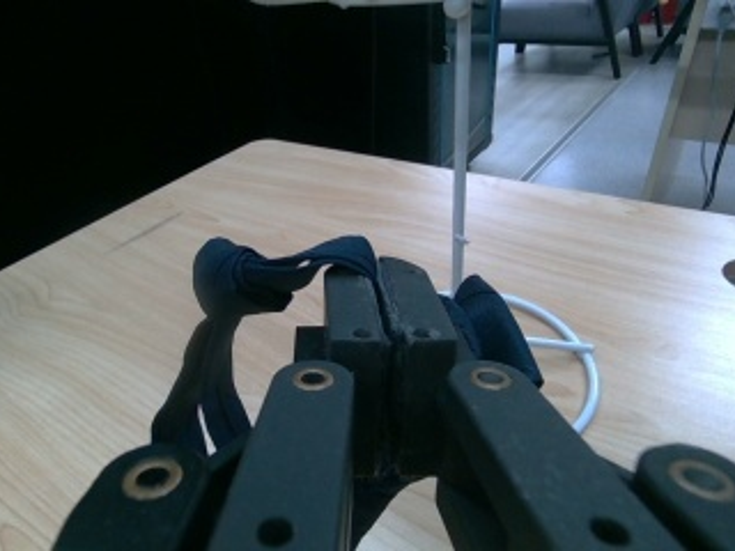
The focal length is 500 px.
- In this picture, how far from the camera is the spot at <198, 203>?
a. 270 millimetres
b. 141 millimetres
c. 986 millimetres
d. 516 millimetres
- d. 516 millimetres
- How much distance separates the camera from the spot at <400, 184>?
a. 306 millimetres
b. 847 millimetres
c. 509 millimetres
- c. 509 millimetres
- Measure the straight-line distance from the spot at <198, 203> to the spot at <180, 324>.
a. 143 millimetres
b. 203 millimetres
c. 288 millimetres
d. 101 millimetres
- b. 203 millimetres
- Please report the distance between the lens and the spot at <106, 352>.
a. 502 millimetres
b. 757 millimetres
c. 333 millimetres
- c. 333 millimetres
